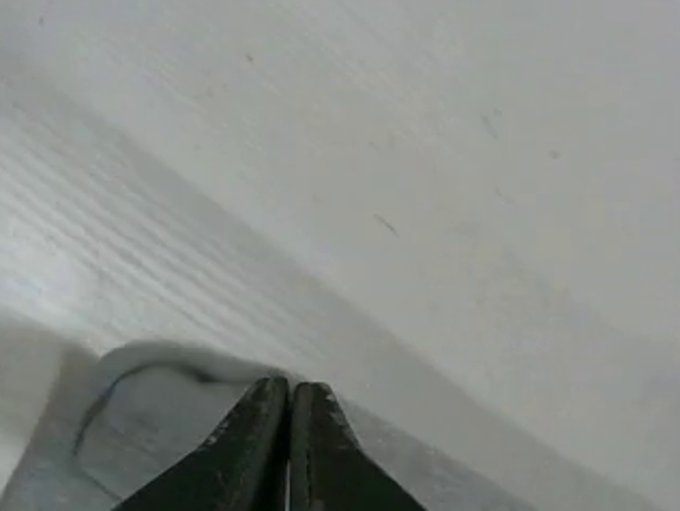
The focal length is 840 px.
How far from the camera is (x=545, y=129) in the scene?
1.155 feet

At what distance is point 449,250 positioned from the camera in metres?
0.319

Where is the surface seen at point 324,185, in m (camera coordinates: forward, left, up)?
(0.280, 0.005, 0.023)

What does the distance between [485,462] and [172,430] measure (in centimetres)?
14.4

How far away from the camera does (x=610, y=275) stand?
38.6 cm

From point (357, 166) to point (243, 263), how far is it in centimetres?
5.6

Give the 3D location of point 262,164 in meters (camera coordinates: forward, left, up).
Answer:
(0.264, 0.024, 0.028)

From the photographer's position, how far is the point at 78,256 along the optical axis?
0.745 ft

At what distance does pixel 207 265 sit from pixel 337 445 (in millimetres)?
152

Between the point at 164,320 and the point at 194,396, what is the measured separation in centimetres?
2.6

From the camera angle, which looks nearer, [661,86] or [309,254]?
[309,254]

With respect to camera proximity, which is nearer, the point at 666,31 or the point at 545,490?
the point at 545,490

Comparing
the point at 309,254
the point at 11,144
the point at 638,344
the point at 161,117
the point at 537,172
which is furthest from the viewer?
the point at 638,344

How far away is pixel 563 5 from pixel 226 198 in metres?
0.183

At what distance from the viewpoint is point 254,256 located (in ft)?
0.864

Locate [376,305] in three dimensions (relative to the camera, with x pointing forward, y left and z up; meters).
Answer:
(0.296, -0.013, -0.018)

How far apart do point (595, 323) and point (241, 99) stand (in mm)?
205

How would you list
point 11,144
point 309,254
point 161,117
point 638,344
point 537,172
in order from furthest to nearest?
point 638,344 > point 537,172 > point 309,254 > point 161,117 > point 11,144

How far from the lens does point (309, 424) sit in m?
0.120

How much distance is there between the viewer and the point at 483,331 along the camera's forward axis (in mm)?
332

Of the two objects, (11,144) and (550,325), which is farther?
(550,325)

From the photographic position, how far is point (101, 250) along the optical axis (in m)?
0.232

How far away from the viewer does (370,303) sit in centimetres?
29.4
